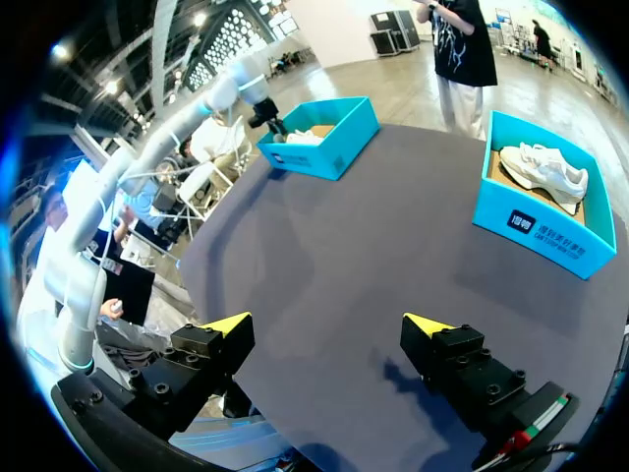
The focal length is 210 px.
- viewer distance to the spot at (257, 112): 587mm
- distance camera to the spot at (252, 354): 450mm
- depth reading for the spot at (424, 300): 361mm
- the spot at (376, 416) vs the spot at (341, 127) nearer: The spot at (376, 416)
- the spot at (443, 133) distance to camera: 542mm
